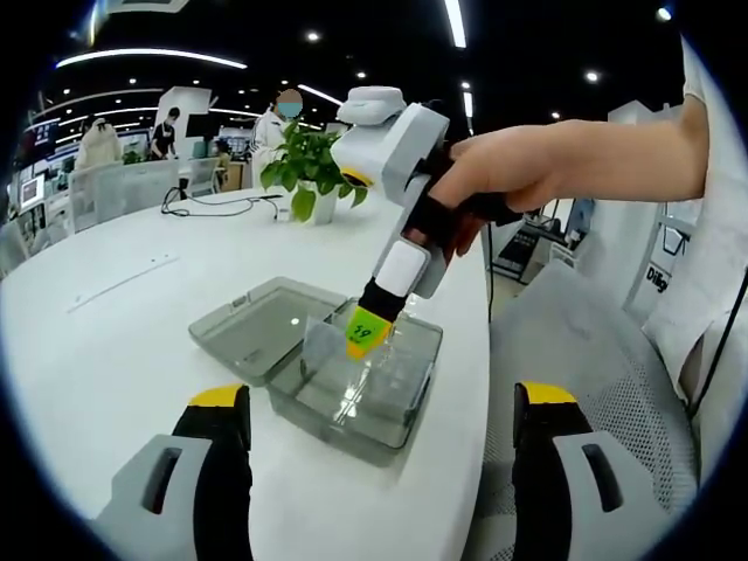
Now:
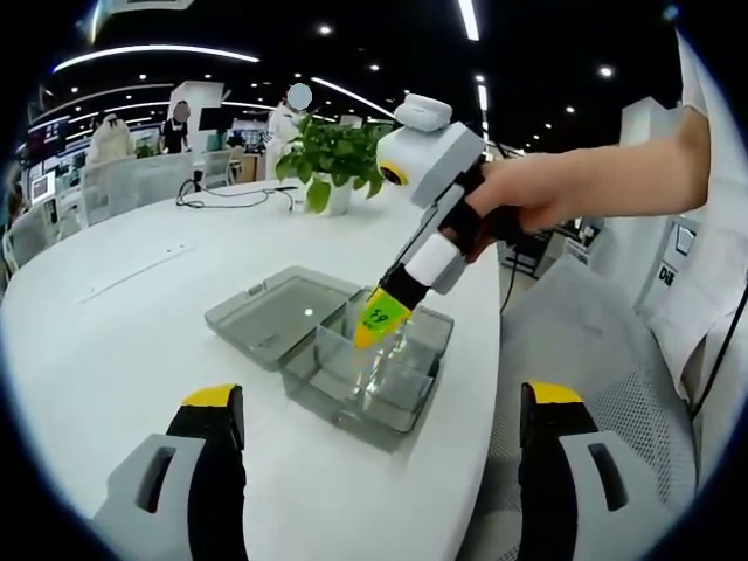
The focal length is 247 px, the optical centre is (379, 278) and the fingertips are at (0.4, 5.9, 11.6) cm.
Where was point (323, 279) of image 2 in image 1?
[308, 290]
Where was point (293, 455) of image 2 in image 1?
[283, 471]
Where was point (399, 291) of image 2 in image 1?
[375, 305]
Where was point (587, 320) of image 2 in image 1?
[576, 323]
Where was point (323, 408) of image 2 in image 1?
[311, 424]
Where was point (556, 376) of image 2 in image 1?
[549, 379]
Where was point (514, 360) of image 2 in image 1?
[505, 368]
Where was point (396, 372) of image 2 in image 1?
[385, 385]
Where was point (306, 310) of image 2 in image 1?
[293, 319]
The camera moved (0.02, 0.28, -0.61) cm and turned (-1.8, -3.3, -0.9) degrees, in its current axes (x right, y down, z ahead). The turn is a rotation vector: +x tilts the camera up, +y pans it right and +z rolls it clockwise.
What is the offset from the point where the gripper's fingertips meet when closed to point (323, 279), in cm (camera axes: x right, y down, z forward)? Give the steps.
In image 1: (308, 290)
Lens distortion: small
Without the rotation = (308, 290) rotated by (1.8, 3.3, 0.9) degrees = (323, 281)
Parallax in y = 281 - 279 = 2 px, too small to triangulate
Depth by eye ~ 32.7 cm
Right of the camera ~ -7.6 cm
Down from the camera ~ 0.1 cm
Offset = (right, down, depth) - fingertips = (-7.6, 0.1, 32.7) - (0.4, 5.9, 11.6) = (-8.0, -5.8, 21.1) cm
Would the fingertips close on that exact spot? no
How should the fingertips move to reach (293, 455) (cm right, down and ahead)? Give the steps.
In image 1: (283, 471)
Lens distortion: too large to triangulate
Depth by eye ~ 14.7 cm
Right of the camera ~ -6.7 cm
Down from the camera ~ 13.7 cm
Offset = (right, down, depth) - fingertips = (-6.7, 13.7, 14.7) - (0.4, 5.9, 11.6) = (-7.1, 7.8, 3.1) cm
Would the fingertips close on that exact spot? no
